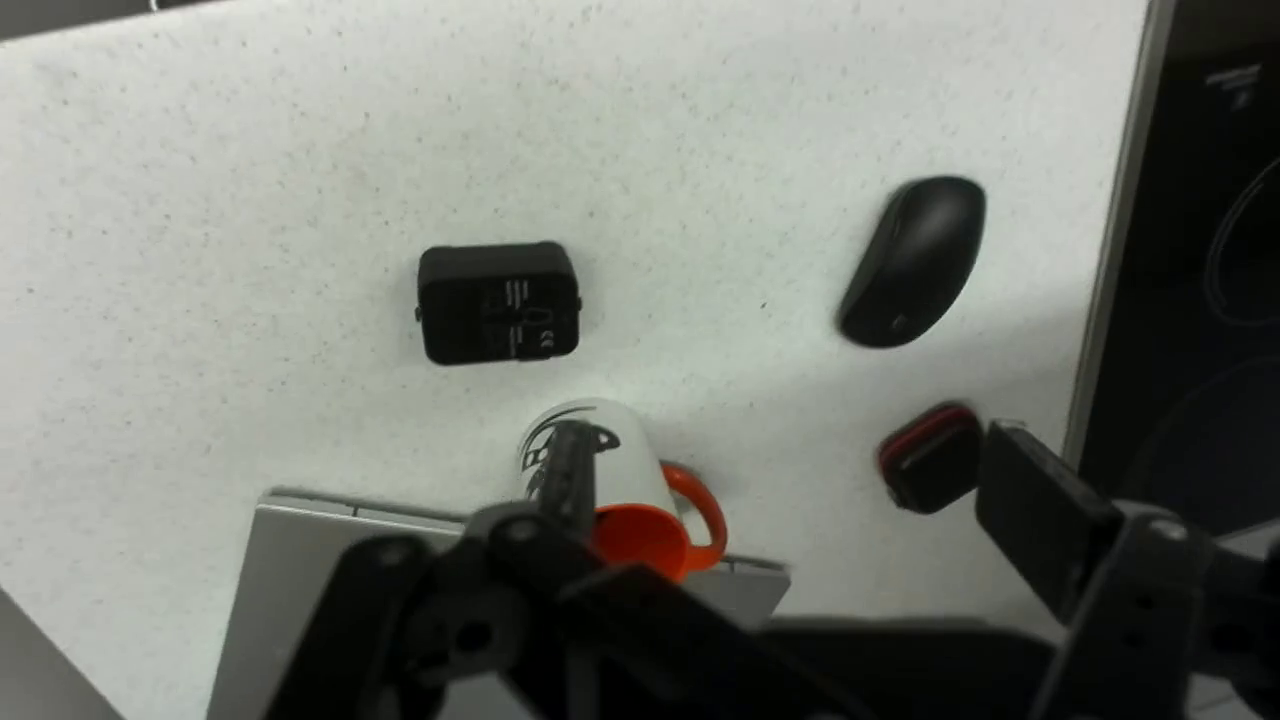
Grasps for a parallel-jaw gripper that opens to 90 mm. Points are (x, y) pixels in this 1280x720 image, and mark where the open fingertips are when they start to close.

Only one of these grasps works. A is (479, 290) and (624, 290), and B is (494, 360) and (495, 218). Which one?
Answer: B

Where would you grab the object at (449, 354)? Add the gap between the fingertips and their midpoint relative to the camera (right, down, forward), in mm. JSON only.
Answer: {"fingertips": [[483, 211], [504, 366]], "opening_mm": 88, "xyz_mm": [-77, -36, 380]}

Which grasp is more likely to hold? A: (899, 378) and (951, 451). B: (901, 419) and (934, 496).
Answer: B

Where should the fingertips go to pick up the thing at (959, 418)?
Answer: [[863, 504], [966, 470]]

